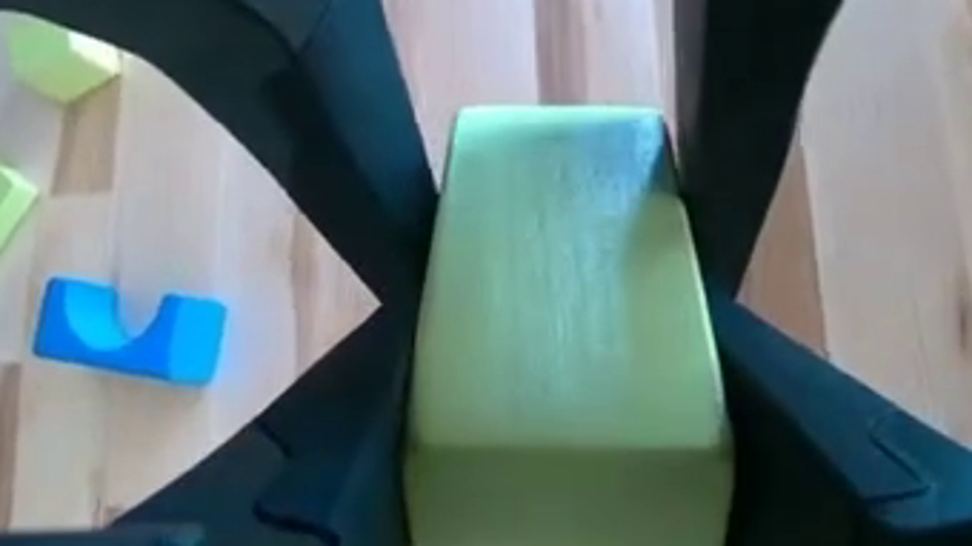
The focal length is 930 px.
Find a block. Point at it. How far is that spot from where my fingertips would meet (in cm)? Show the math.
Where the fingertips would meet: pixel (542, 339), depth ≈ 10.9 cm
Block: pixel (570, 441), depth ≈ 8.0 cm
Forward = object depth − fingertip depth = 8.0 − 10.9 = -2.9 cm
Right of the fingertips ≈ 0.0 cm
Down from the fingertips ≈ 0.4 cm
Total distance = √(forward² + right² + down²) = √((-2.9)² + 0.0² + 0.4²) = 2.9 cm
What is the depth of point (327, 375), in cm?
8.4
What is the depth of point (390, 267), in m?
0.11
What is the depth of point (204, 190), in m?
0.37
